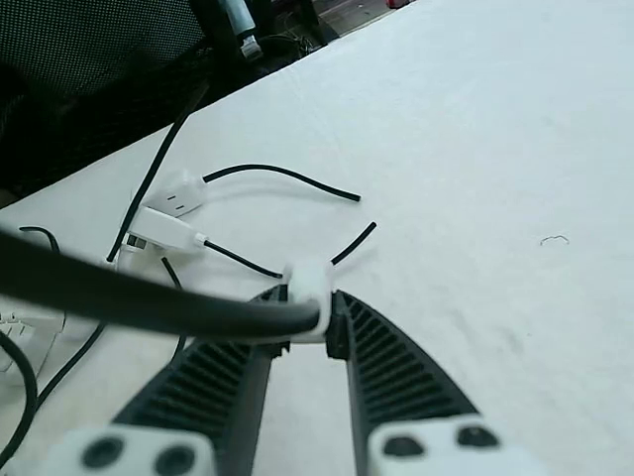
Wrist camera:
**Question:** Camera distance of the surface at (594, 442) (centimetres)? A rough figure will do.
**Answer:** 19cm

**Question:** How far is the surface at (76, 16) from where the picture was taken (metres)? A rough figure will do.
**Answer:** 0.52m

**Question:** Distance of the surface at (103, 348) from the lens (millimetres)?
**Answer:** 299mm

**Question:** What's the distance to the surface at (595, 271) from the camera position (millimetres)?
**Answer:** 232mm

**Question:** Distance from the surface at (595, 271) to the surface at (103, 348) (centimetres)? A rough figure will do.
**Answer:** 30cm

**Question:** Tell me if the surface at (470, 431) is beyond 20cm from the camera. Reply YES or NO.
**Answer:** NO

